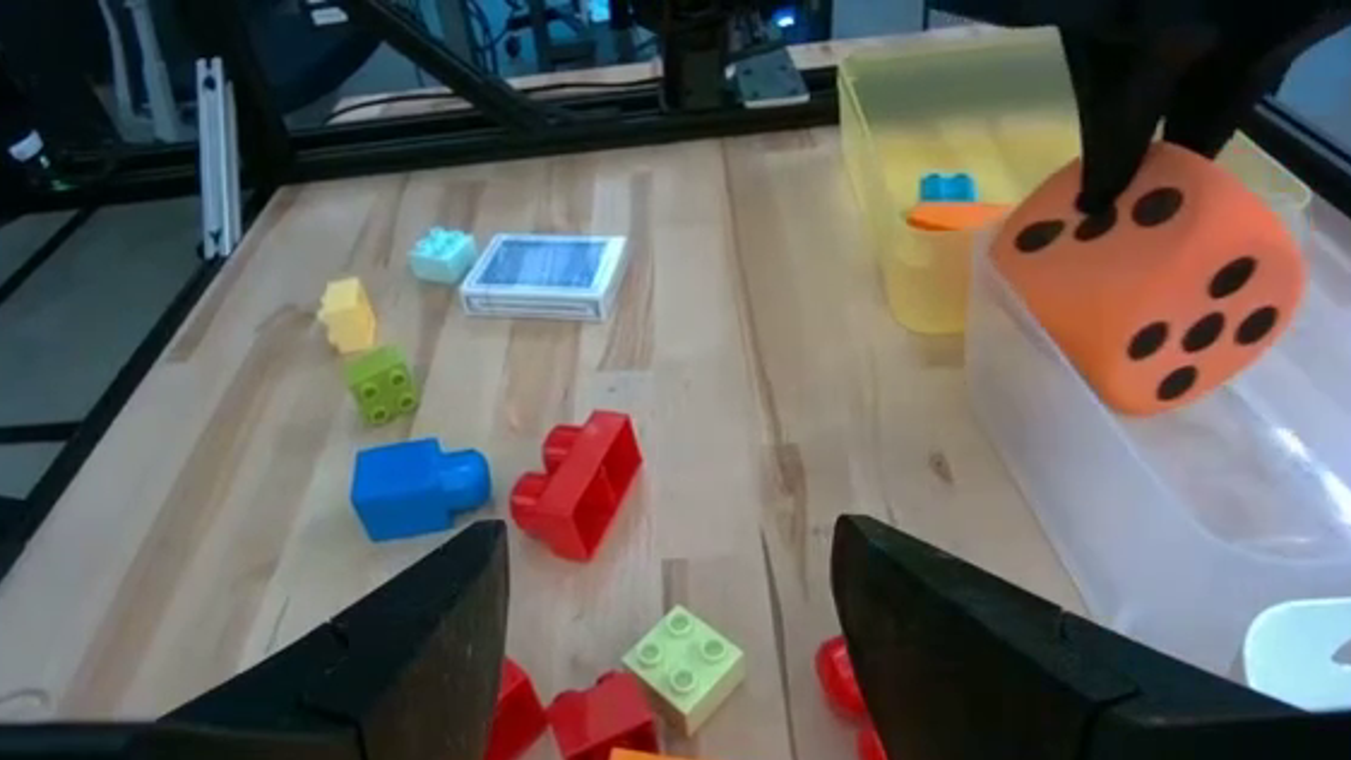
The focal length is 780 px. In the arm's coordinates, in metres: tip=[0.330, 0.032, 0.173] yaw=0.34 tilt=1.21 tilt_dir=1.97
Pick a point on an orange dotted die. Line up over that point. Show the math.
Orange dotted die: pixel (1147, 268)
Where the gripper would land: below the picture
Error right in the picture ≈ 0.172 m
Error up in the picture ≈ 0.180 m
Picture right, in the arm's axes = (cos(yaw), sin(yaw)) = (cos(0.34), sin(0.34)) = (0.943, 0.333)
Picture up, in the arm's axes = (-sin(yaw), cos(yaw)) = (-0.333, 0.943)
Move = error right × picture right + error up × picture up = 0.172 × (0.943, 0.333) + 0.180 × (-0.333, 0.943) = (0.102, 0.227) m
Goal = tip + move = (0.330, 0.032) + (0.102, 0.227) = (0.432, 0.259) m
Distance to move = √(0.102² + 0.227²) = 0.249 m
Lined up before the move (within 0.02 m)? 0.249 ≥ 0.02, so no
